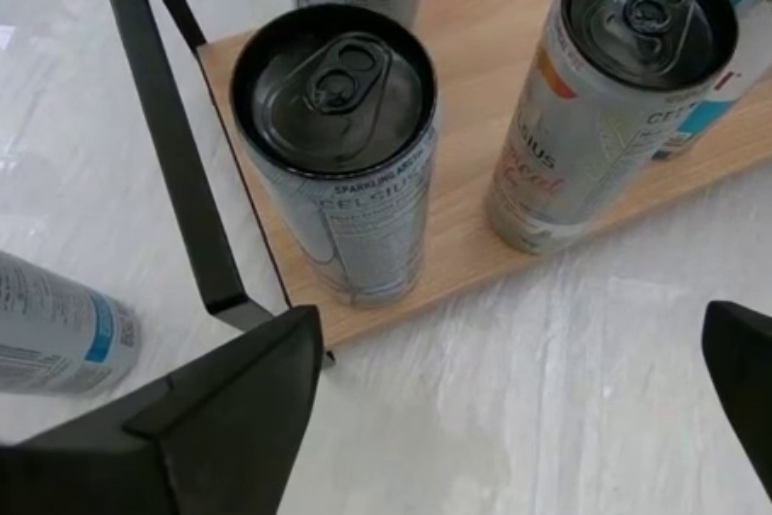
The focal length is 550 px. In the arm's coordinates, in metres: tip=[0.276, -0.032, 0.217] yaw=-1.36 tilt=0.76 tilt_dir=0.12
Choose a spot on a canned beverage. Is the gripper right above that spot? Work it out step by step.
Canned beverage: at (638, 39)
Spot straight below the gripper: (447, 431)
Error right in the picture ≈ 0.044 m
Error up in the picture ≈ 0.096 m
Picture right, in the arm's axes = (cos(yaw), sin(yaw)) = (cos(-1.36), sin(-1.36)) = (0.209, -0.978)
Picture up, in the arm's axes = (-sin(yaw), cos(yaw)) = (0.978, 0.209)
Move = error right * picture right + error up * picture up = 0.044 * (0.209, -0.978) + 0.096 * (0.978, 0.209) = (0.103, -0.023) m
New position = tip + move = (0.276, -0.032) + (0.103, -0.023) = (0.379, -0.055) m
Distance to move = sqrt(0.103^2 + (-0.023)^2) = 0.106 m
Lined up (within 0.02 m)? 0.106 >= 0.02, so no
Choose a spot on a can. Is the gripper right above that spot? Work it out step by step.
Can: at (22, 332)
Spot straight below the gripper: (447, 431)
Error right in the picture ≈ -0.174 m
Error up in the picture ≈ 0.028 m
Picture right, in the arm's axes = (cos(yaw), sin(yaw)) = (cos(-1.36), sin(-1.36)) = (0.209, -0.978)
Picture up, in the arm's axes = (-sin(yaw), cos(yaw)) = (0.978, 0.209)
Move = error right * picture right + error up * picture up = -0.174 * (0.209, -0.978) + 0.028 * (0.978, 0.209) = (-0.009, 0.176) m
New position = tip + move = (0.276, -0.032) + (-0.009, 0.176) = (0.267, 0.144) m
Distance to move = sqrt((-0.009)^2 + 0.176^2) = 0.176 m
Lined up (within 0.02 m)? 0.176 >= 0.02, so no
